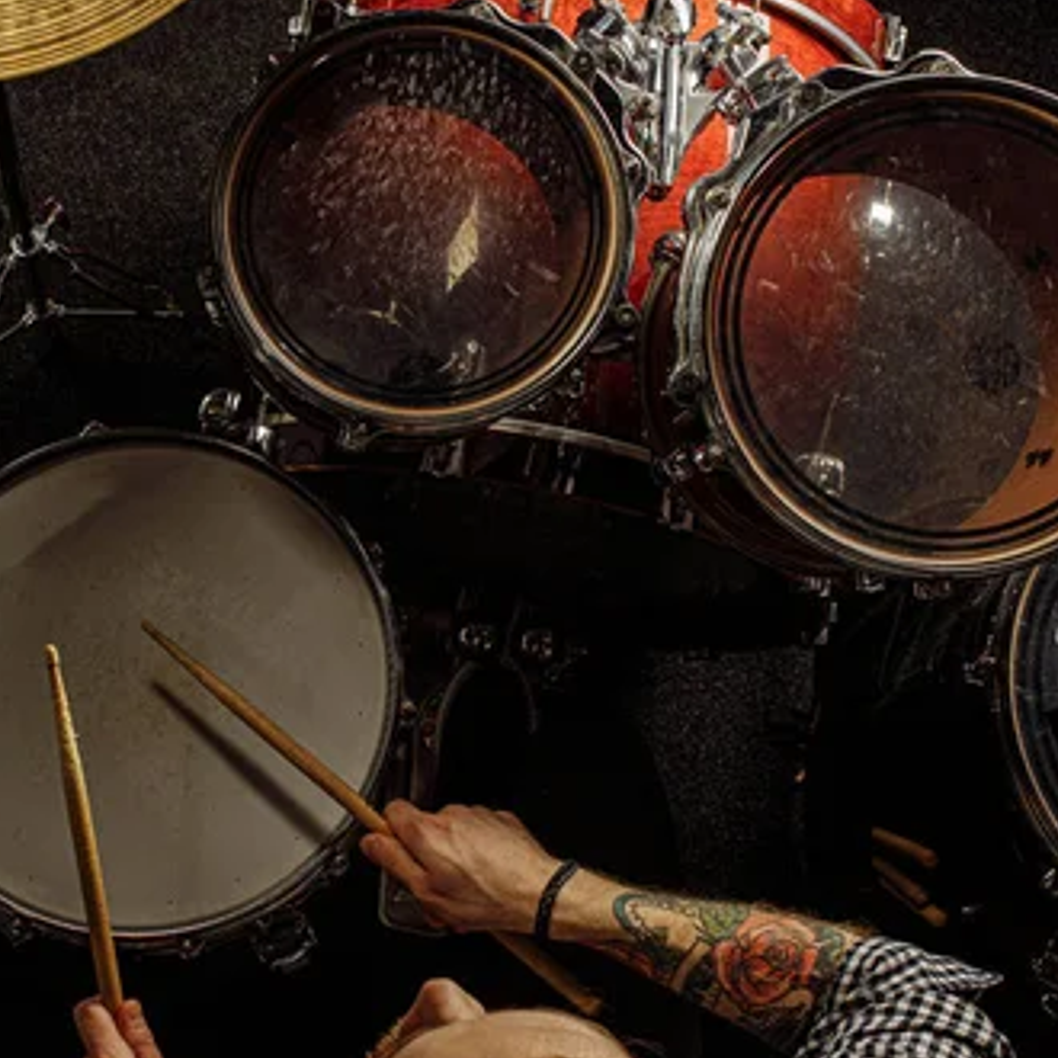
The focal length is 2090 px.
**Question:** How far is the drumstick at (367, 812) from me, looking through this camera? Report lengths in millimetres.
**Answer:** 1360 millimetres

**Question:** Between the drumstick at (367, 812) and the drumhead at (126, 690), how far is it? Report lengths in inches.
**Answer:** 7 inches

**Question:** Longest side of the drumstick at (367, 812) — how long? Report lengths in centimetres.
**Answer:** 40 centimetres

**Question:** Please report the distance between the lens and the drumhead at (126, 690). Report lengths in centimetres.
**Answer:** 143 centimetres

